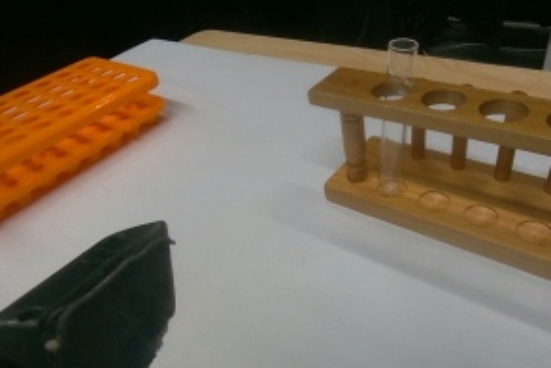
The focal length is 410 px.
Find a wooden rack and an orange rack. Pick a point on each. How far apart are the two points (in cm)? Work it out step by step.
Wooden rack: pixel (517, 216), depth: about 23.8 cm
Orange rack: pixel (8, 148), depth: about 31.6 cm
Offset in the image plane: about 36.3 cm
Depth offset = 31.6 - 23.8 = 7.8 cm
Straight-line distance = sqrt(offset in the image plane^2 + depth offset^2) = sqrt(36.3^2 + 7.8^2) = 37.1 cm
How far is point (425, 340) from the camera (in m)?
0.205
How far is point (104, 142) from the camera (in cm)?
36.8
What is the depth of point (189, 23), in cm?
138.9
